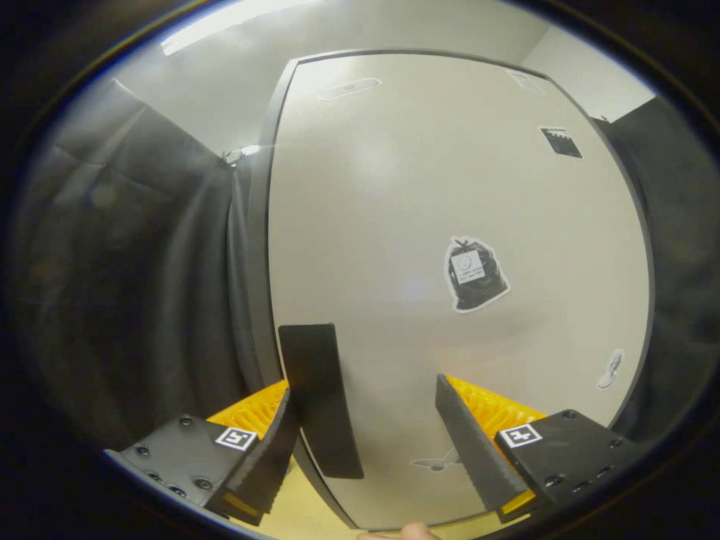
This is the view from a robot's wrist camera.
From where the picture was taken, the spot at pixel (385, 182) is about 16.1 centimeters away.
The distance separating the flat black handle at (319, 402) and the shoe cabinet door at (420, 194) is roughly 15.6 centimeters.
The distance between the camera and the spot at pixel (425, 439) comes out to 12.7 centimeters.
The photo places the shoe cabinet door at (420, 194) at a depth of 15.5 centimeters.
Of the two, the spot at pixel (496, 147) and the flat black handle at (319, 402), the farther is the spot at pixel (496, 147).
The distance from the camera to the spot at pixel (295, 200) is 17.2 centimeters.
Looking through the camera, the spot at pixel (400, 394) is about 13.6 centimeters away.
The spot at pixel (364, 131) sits 17.2 centimeters from the camera.
